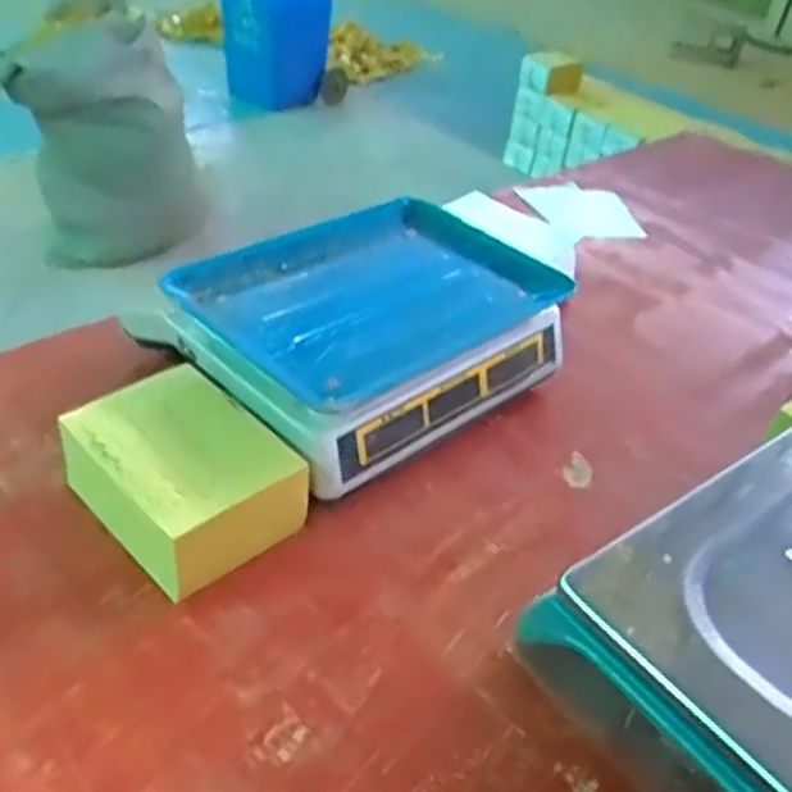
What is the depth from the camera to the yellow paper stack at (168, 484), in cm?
62.9
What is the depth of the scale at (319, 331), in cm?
77.3
